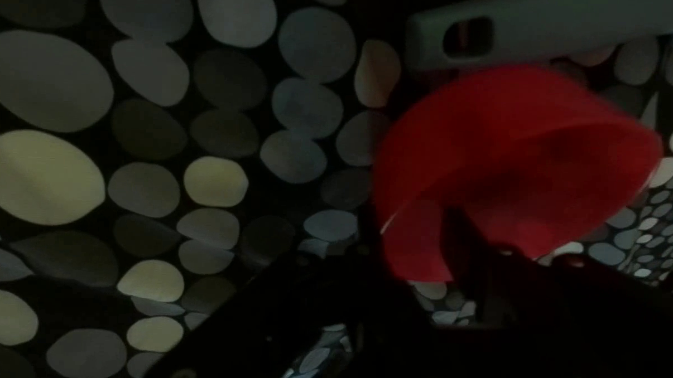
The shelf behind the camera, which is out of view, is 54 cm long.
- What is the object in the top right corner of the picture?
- It is a grey object with a slot near its end, which looks like a handle.
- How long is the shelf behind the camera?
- 54 cm
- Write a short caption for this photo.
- A dark gripper reaches towards a tipped red container on a spotted cloth.
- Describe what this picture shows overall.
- A red, bowl-like container is tipped on its side on a dark surface patterned with pale rounded spots. A grey object that looks like a handle lies above it, and a dark gripper reaches in from the bottom. The lighting is dim and the picture is a bit blurry.
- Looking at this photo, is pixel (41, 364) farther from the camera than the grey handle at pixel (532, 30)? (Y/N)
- Y
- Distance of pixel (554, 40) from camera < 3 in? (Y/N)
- N
